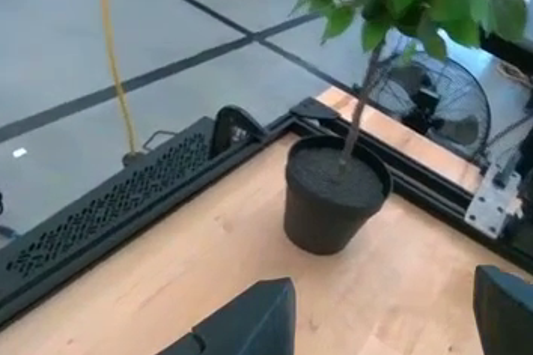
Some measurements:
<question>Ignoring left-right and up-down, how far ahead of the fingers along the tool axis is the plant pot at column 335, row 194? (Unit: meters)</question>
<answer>0.378</answer>
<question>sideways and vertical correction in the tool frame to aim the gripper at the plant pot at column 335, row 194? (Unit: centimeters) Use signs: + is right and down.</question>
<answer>[-1.2, 11.3]</answer>
